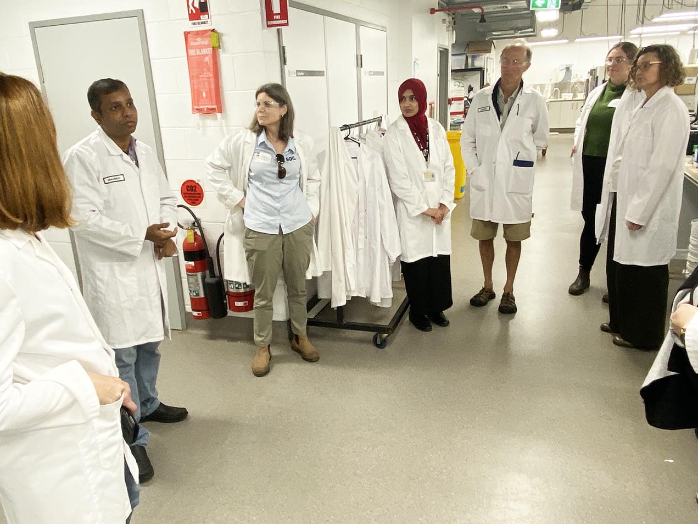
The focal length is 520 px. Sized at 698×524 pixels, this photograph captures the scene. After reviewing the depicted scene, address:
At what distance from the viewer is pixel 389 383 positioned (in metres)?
2.91

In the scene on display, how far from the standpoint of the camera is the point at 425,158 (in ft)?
10.8

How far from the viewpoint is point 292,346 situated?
3306 millimetres

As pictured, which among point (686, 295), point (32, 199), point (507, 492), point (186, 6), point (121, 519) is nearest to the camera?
point (32, 199)

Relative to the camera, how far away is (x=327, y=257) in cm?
324

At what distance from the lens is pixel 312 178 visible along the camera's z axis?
10.1ft

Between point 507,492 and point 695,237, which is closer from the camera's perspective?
point 507,492

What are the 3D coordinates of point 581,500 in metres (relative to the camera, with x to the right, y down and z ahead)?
(0.89, 0.92, 2.05)

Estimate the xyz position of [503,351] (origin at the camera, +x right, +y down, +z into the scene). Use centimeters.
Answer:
(94, 54, 323)

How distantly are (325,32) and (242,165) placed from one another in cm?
145

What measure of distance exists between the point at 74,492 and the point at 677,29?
12.8m

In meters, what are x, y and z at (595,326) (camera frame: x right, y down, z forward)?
(1.63, 0.43, 3.53)

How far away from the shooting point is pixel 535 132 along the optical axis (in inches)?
141

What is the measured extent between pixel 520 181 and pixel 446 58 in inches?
192

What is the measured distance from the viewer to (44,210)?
1052mm

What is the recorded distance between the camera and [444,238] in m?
3.41

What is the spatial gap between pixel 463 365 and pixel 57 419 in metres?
2.42

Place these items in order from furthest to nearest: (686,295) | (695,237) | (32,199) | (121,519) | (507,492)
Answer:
(695,237), (507,492), (686,295), (121,519), (32,199)

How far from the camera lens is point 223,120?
3.21m

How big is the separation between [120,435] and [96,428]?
0.10 m

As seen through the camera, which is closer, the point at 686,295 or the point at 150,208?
the point at 686,295

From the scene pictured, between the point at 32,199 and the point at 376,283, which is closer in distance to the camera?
the point at 32,199

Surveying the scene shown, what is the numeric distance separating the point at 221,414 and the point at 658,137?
2676 mm
